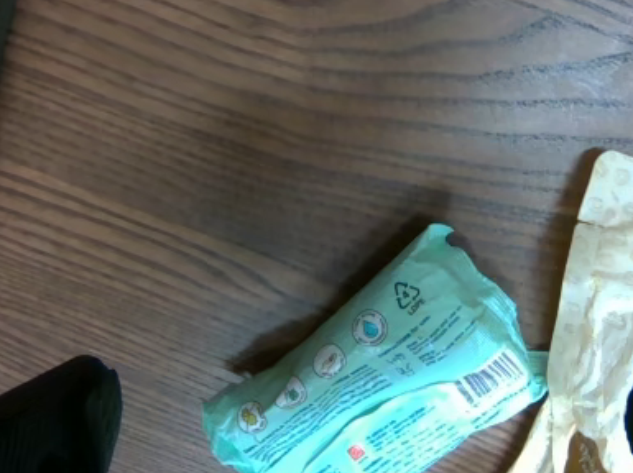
Prompt: For alignment with the barcode near 502,371, would you move the gripper left or right?
1. right
2. left
Response: 1. right

Prompt: would 0.1 meters of forward travel leave the gripper short of the green packet near 415,371
1. No
2. Yes
Response: 1. No

Prompt: what's the forward distance to the barcode near 502,371 from the fingertips along the gripper's pointing direction
1. 0.127 meters
2. 0.047 meters
3. 0.209 meters
4. 0.077 meters
Response: 4. 0.077 meters

Prompt: To center the gripper on the green packet near 415,371, go left or right?
1. left
2. right
Response: 2. right

